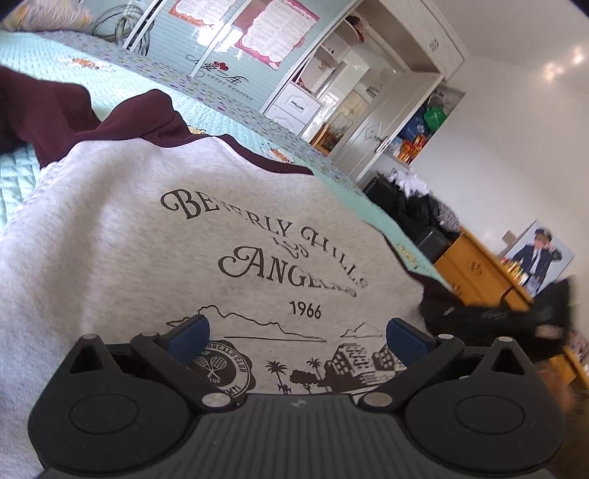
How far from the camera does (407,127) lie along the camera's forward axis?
97.44 inches

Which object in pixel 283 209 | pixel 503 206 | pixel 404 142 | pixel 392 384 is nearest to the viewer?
pixel 392 384

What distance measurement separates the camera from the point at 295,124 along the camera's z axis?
2279 millimetres

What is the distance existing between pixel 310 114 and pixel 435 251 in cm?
163.7

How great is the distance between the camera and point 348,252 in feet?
1.00

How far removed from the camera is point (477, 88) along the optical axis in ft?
6.47

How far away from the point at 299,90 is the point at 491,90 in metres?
1.90

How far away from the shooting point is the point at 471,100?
2027 millimetres

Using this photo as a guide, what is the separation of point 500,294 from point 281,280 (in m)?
1.33

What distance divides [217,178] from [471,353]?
0.813ft

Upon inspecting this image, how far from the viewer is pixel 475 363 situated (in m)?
0.07

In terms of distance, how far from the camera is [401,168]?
2.48 m

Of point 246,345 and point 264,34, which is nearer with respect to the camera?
point 246,345

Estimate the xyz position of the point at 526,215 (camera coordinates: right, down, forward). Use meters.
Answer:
(1.651, -0.278, 1.475)

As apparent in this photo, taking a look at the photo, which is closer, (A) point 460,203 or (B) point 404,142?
(A) point 460,203

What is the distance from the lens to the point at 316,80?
8.101ft

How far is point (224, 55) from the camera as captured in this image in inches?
67.91

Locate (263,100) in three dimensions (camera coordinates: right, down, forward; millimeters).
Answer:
(-308, -1294, 2063)

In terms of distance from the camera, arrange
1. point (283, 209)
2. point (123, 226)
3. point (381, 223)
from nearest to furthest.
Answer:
point (123, 226) → point (283, 209) → point (381, 223)

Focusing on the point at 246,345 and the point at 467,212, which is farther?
the point at 467,212

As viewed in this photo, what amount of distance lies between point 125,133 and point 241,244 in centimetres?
14.7

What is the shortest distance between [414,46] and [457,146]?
47.51 inches

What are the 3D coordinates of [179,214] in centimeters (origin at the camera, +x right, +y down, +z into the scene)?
(-8.6, -2.8, 18.4)
